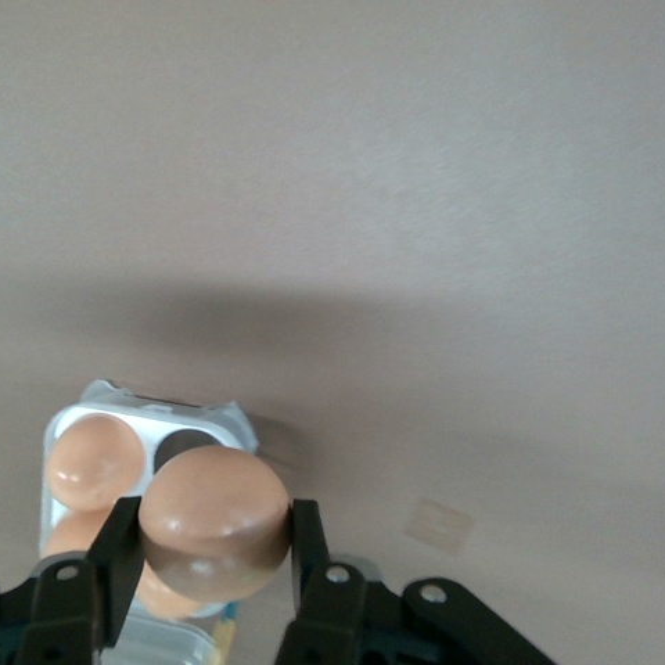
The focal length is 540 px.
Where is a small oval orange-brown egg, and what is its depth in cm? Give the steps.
Pixel: (96, 457)
Edges: (57, 499), (130, 427)
Size in pixels = sqrt((130 - 57)^2 + (499 - 427)^2) = 103 px
Real size: about 4.4 cm
Depth = focal length * real size / size in pixels = 540 * 4.4 / 103 = 23.1 cm
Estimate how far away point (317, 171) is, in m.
0.26
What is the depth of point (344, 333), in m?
0.27
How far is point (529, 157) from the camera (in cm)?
24.1
